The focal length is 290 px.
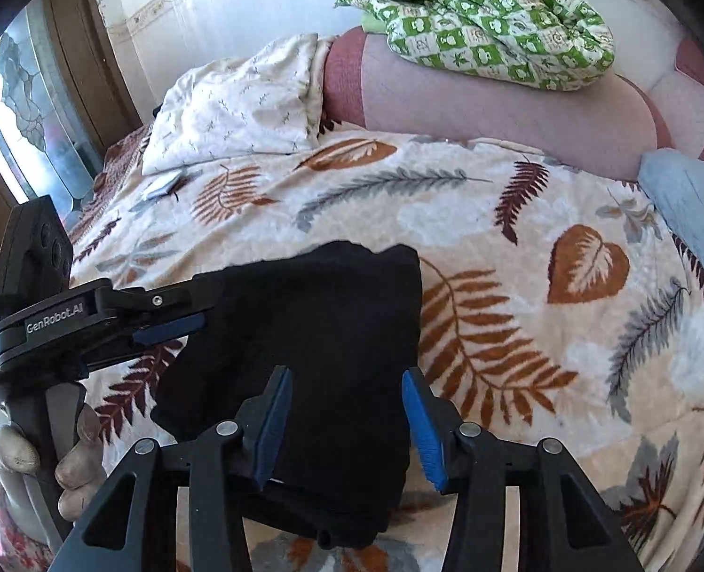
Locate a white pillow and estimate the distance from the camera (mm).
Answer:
(237, 105), 405 mm

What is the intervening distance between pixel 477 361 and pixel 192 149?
548mm

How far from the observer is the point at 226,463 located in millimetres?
61

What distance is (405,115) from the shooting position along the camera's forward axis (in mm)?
448

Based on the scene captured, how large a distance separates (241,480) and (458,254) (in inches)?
10.29

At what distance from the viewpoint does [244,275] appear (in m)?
0.204

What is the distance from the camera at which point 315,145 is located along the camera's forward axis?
1.440 feet

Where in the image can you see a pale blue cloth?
(689,199)

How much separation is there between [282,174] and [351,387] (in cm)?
34.7

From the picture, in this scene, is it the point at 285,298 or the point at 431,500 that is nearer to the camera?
the point at 431,500

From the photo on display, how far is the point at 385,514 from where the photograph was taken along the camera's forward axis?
0.116 m

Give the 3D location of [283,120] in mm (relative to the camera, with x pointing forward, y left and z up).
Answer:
(425, 115, 283)

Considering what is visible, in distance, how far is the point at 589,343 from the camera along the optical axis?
0.631ft

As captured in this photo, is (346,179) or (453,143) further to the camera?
(453,143)

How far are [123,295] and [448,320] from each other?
0.223m

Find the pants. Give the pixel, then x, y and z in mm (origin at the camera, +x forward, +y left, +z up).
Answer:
(312, 331), at (183, 25, -29)

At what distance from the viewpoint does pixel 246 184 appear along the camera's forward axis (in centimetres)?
39.3

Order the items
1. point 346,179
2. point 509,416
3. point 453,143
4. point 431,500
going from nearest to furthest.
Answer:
point 431,500, point 509,416, point 346,179, point 453,143

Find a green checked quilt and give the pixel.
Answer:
(491, 25)

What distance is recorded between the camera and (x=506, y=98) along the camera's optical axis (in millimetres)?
363

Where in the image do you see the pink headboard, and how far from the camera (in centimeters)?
(491, 110), 38.9 centimeters

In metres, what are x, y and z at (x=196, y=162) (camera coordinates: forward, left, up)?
(0.455, 0.291, 0.237)
